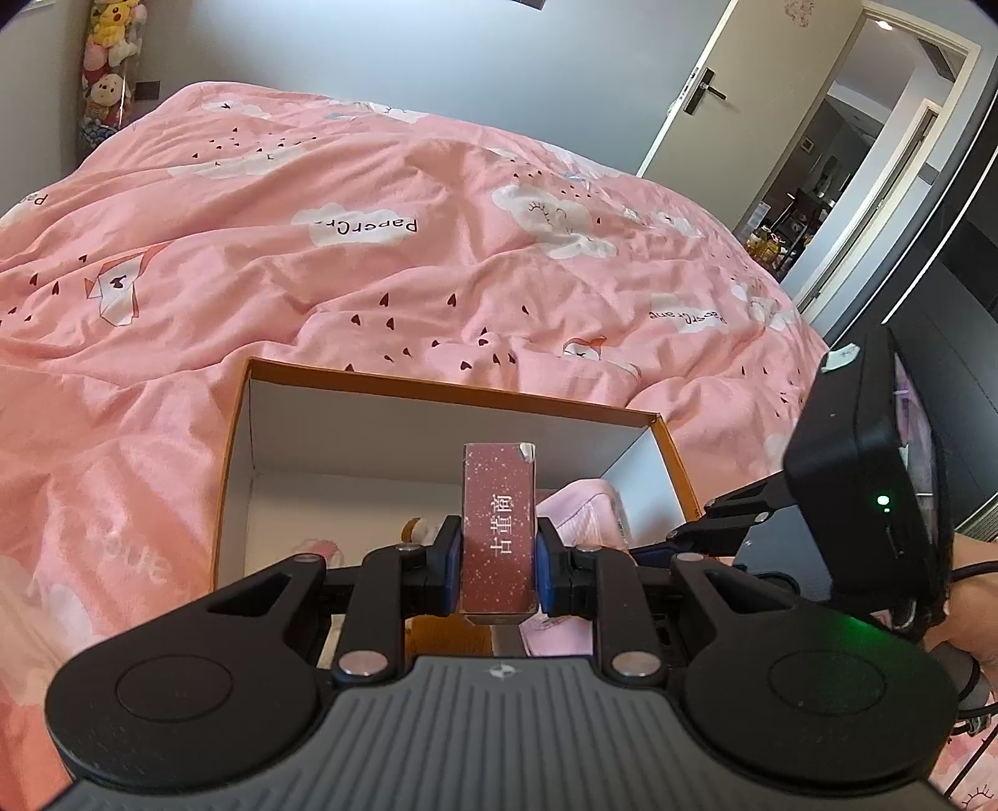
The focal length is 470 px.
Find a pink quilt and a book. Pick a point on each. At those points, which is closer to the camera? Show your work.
Pink quilt: pixel (311, 262), depth ≈ 46.5 cm
Book: pixel (499, 531), depth ≈ 13.1 cm
Depths: 13.1 < 46.5
Answer: book
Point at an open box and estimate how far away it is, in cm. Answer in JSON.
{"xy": [436, 389], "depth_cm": 28.6}
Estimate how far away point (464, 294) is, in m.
0.531
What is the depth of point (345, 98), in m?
1.515
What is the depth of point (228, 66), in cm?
121.6
